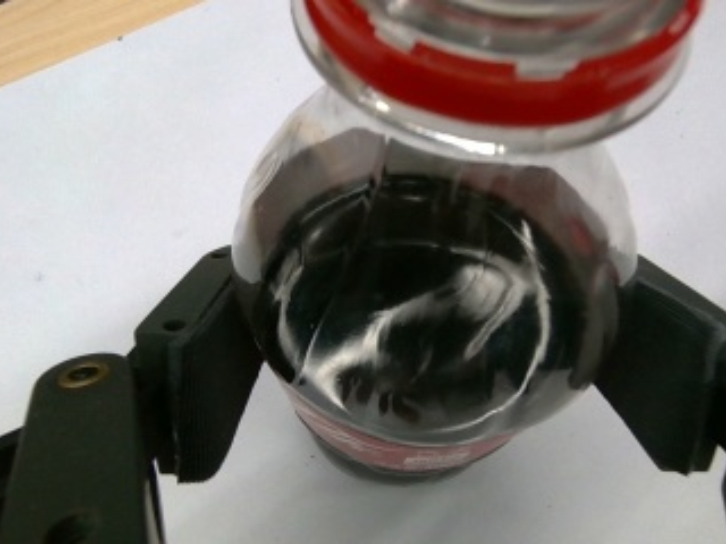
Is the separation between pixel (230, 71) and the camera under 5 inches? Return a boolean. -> False
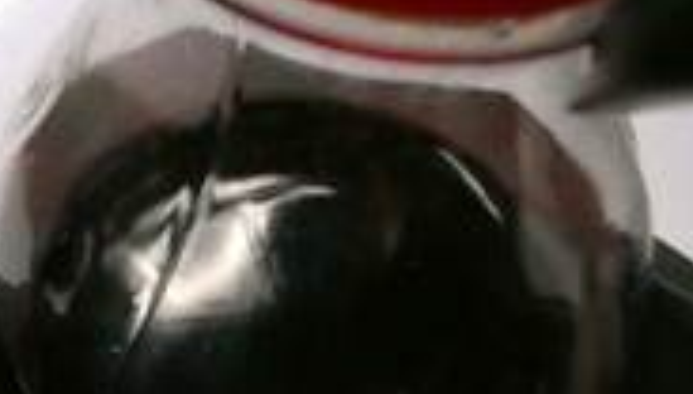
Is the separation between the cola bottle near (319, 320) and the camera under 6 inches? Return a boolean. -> True
